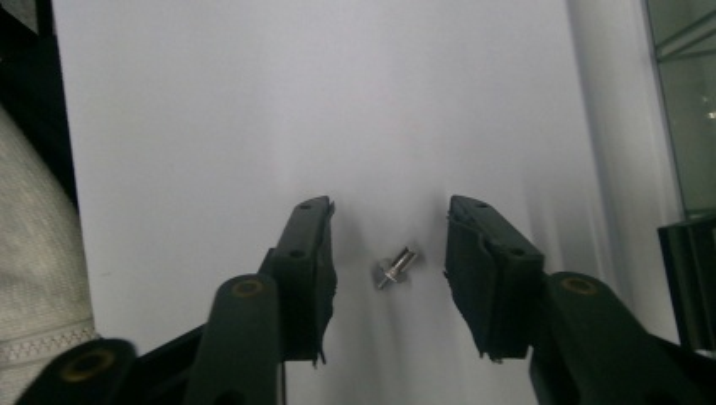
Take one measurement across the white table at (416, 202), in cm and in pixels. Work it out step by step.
True size ~ 18.2 cm
Edge pixels: (80, 202), (676, 202)
Size in pixels = 676 - 80 = 596 px
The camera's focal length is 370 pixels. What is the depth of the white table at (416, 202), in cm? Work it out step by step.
Depth = focal length * true size / size in pixels = 370 * 18.2 / 596 = 11.3 cm
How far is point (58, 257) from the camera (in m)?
0.168
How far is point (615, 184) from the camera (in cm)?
10.9
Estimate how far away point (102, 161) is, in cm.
11.5
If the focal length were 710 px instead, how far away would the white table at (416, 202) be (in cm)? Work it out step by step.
Depth = focal length * true size / size in pixels = 710 * 18.2 / 596 = 21.7 cm
